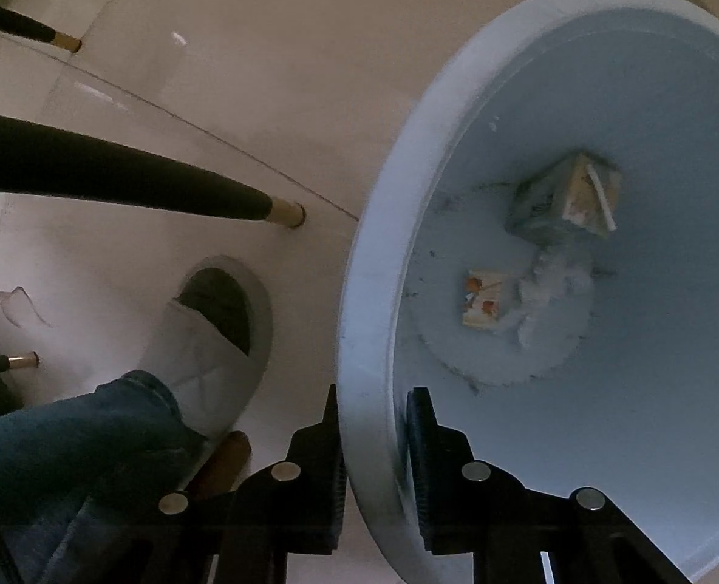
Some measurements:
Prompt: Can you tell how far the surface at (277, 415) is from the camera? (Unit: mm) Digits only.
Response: 365

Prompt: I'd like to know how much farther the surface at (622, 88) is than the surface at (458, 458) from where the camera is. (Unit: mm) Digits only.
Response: 34

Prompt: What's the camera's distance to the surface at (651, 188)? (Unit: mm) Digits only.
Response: 157

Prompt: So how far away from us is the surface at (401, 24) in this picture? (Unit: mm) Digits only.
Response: 271

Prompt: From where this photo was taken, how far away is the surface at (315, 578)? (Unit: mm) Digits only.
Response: 342

